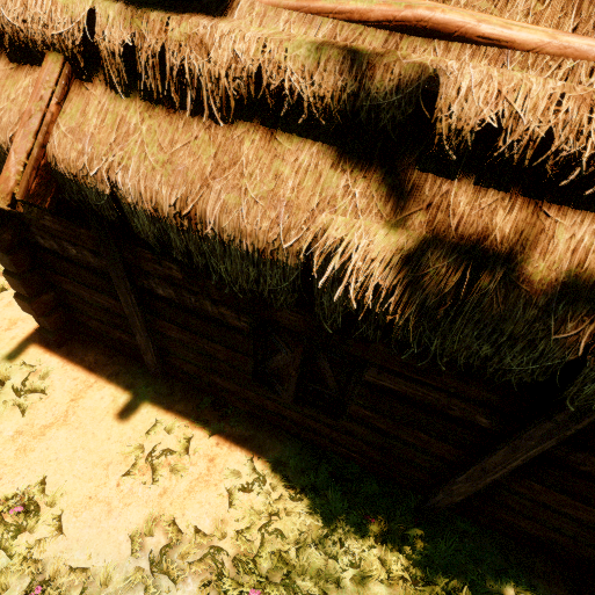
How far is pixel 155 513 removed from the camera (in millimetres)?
3973

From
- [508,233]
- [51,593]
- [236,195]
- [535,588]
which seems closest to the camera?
[508,233]

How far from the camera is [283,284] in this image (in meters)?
2.37

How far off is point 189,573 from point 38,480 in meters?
2.13

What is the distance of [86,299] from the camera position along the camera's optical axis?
15.3 ft

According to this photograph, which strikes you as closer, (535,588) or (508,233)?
(508,233)

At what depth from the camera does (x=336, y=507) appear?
14.0 ft

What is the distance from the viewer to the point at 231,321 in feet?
11.9

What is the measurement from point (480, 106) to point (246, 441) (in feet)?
14.1

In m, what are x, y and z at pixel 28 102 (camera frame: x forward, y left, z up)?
(2.40, 1.79, 1.28)

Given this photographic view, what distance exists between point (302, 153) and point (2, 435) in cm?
514

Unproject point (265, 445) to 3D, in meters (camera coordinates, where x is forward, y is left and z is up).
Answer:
(4.73, 0.44, -1.94)

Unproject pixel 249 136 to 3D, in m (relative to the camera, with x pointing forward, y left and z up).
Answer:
(2.22, 0.29, 0.94)

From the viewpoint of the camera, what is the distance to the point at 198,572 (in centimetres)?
373

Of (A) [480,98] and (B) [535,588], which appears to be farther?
(B) [535,588]

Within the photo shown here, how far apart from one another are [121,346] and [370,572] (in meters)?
4.25

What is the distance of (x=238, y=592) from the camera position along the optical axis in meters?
3.63

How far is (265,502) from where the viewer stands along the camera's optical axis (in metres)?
4.22

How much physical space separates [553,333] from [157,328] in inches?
153

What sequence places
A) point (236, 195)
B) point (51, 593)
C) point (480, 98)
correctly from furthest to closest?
point (51, 593)
point (236, 195)
point (480, 98)

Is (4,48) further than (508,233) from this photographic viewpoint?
Yes

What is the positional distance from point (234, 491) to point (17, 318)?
4.47 metres

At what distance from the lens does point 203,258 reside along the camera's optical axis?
2513 mm
